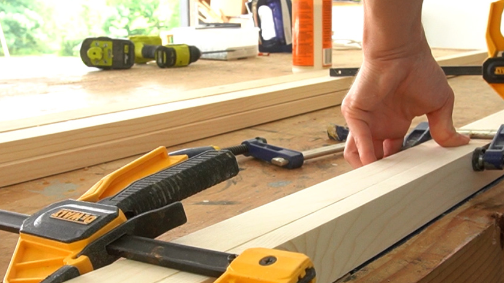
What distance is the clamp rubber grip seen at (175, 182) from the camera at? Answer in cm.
Approximately 69.4 centimeters

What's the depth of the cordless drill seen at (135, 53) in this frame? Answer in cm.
Approximately 173.8 centimeters

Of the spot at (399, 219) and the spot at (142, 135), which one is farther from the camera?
The spot at (142, 135)

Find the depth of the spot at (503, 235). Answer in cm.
Approximately 81.5 centimeters

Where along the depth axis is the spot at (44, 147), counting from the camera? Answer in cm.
Approximately 95.4 centimeters

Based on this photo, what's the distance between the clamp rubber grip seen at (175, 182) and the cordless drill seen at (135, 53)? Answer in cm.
Approximately 111.5 centimeters

